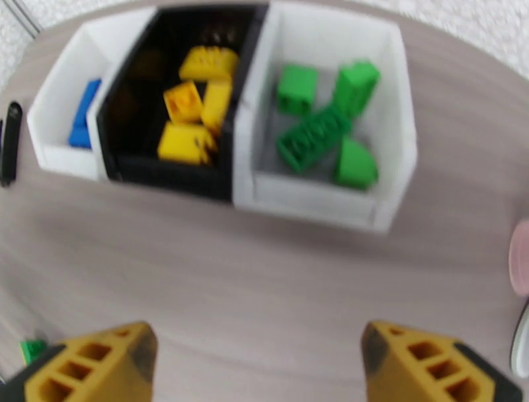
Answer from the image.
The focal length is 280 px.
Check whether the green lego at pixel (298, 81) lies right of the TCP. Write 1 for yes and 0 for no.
1
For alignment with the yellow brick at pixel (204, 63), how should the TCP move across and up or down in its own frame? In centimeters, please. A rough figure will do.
Aligning the claw with the yellow brick at pixel (204, 63) in the gripper frame takes 6 cm to the left and 10 cm up.
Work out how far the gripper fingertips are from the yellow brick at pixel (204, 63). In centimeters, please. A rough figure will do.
26 cm away.
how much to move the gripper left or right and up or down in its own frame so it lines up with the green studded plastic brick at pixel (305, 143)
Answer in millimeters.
Shift 34 mm to the right and 26 mm up.
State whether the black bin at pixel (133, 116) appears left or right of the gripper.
Left, judging by the image.
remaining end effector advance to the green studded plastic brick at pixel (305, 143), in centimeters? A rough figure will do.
16 cm more.
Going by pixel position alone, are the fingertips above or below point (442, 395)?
The fingertips appear above point (442, 395) in the 2D image.
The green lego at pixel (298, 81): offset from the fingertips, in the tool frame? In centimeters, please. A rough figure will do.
Measured from the fingertips in the gripper's frame, the green lego at pixel (298, 81) lies 3 cm to the right, 8 cm up and 19 cm forward.
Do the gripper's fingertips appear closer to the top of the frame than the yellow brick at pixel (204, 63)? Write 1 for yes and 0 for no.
0.
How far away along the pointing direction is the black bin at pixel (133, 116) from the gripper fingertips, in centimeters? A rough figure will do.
18 cm in the pointing direction.
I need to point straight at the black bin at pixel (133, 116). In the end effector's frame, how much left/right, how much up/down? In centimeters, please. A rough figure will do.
The alignment correction needed for the black bin at pixel (133, 116) in the gripper frame is 12 cm to the left and 5 cm up.
